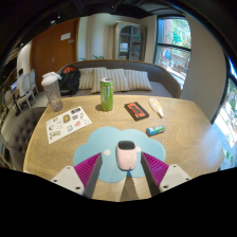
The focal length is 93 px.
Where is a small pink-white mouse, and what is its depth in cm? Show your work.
Location: (127, 157)
Endpoints: (116, 156), (136, 156)
Size in pixels = 136 - 116 = 20 px
Physical size ≈ 5.5 cm
Distance = focal length · physical size / size in pixels = 93 · 5.5 / 20 = 25.6 cm
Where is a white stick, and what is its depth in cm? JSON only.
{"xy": [157, 107], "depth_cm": 46.8}
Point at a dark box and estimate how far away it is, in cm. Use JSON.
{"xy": [137, 110], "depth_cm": 44.1}
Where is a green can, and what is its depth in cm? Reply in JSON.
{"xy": [107, 94], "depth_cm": 38.5}
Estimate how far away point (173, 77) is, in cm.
107.9
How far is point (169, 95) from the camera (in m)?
1.098
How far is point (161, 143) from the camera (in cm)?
32.4
